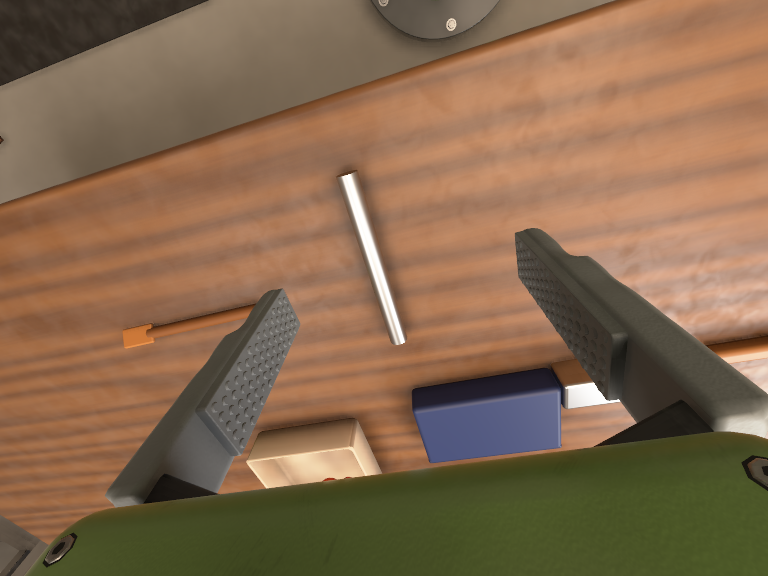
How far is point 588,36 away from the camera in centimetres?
29.9

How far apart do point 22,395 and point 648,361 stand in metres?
0.907

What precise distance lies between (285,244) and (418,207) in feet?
0.582

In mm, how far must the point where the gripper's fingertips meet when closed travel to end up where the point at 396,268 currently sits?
282

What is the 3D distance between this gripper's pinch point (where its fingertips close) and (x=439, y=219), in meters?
0.266

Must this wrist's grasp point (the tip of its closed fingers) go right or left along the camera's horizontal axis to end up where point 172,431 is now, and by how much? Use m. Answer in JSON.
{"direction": "left", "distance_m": 0.061}

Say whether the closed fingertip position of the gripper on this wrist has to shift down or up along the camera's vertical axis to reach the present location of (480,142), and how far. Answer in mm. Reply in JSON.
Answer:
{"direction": "up", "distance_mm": 156}

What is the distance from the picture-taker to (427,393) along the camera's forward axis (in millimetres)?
512

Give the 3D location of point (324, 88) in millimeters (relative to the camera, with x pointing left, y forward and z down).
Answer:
(179, 962, -600)

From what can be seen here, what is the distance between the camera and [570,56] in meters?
0.307

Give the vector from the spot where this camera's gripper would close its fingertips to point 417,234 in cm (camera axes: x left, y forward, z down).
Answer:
(-3.6, 25.6, -6.5)

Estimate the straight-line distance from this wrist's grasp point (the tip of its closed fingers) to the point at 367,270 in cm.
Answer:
26.4

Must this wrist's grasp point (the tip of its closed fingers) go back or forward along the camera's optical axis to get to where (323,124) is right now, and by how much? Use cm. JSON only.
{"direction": "forward", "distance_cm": 19.9}

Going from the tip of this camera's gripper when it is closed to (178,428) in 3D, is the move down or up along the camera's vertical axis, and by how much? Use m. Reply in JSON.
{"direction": "down", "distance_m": 0.039}

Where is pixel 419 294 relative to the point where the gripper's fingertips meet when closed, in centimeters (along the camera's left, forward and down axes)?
(-4.3, 29.9, 1.1)

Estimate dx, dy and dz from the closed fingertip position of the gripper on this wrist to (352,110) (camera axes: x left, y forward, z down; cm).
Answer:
(4.0, 19.1, -18.5)

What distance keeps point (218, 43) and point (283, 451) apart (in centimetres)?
109.4

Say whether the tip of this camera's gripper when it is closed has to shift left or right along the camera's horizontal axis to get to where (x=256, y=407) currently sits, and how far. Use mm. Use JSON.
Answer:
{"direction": "left", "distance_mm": 50}

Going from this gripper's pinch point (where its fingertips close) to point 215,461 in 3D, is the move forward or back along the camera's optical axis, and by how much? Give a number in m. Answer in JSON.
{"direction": "back", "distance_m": 0.053}

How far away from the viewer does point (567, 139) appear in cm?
34.2
